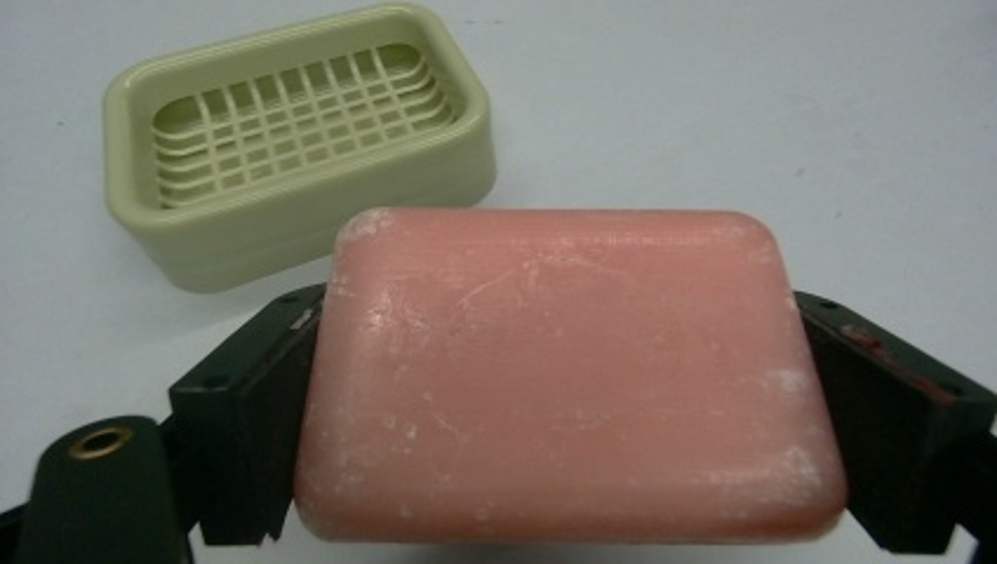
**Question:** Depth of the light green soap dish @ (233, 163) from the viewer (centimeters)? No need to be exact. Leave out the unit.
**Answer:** 18

